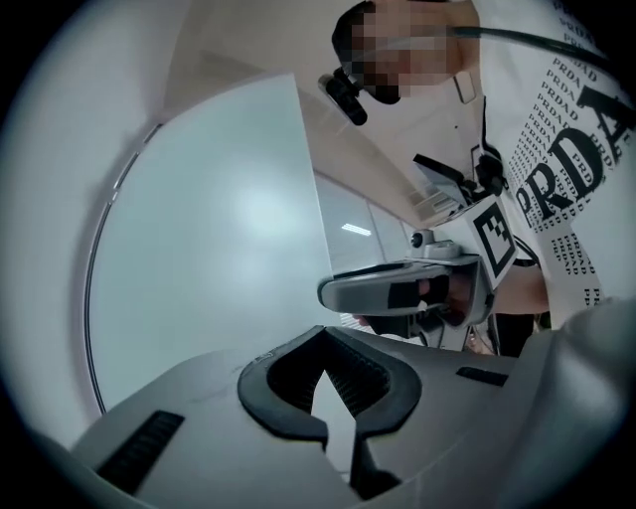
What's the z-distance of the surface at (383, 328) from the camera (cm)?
14.7 cm

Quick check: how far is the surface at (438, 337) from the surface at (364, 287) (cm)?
9.6 cm

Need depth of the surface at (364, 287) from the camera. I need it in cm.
10.4 cm

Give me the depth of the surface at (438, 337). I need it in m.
0.107 m

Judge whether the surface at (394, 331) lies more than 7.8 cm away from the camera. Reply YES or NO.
YES

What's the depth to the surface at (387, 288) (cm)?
9.7 cm

